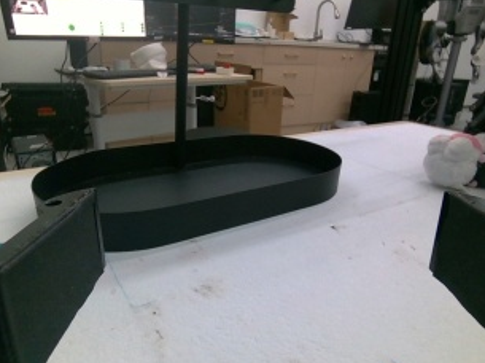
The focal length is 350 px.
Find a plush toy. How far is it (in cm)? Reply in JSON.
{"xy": [458, 152], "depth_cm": 34.6}
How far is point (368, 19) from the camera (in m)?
2.95
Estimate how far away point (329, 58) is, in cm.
300.4
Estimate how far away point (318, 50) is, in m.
2.92
